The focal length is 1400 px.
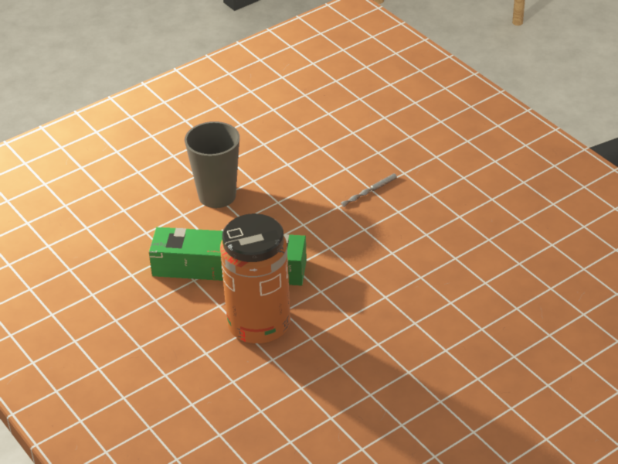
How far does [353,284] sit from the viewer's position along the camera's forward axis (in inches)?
68.17

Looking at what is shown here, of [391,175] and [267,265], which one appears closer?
[267,265]

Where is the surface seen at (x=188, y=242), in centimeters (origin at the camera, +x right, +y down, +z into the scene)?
(-14.8, 1.3, 173.4)

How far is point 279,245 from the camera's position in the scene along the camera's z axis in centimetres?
157.6

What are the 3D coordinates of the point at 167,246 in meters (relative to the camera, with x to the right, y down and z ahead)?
(-0.175, 0.018, 1.730)

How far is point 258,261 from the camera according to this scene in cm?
157.0

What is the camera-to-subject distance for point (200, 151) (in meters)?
1.841

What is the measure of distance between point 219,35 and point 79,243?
6.437ft

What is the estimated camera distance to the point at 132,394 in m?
1.607

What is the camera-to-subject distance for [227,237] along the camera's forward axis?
158.3 centimetres

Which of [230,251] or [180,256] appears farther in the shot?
[180,256]

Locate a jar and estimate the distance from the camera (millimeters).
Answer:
[256, 278], 1582 millimeters

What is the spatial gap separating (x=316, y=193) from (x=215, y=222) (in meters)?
0.141

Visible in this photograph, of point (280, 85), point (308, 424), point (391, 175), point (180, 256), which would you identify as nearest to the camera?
point (308, 424)

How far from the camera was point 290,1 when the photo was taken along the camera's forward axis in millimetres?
3803

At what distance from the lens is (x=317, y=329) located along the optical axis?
1.676 meters

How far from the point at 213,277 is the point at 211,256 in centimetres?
3.5

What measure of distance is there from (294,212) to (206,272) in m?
0.166
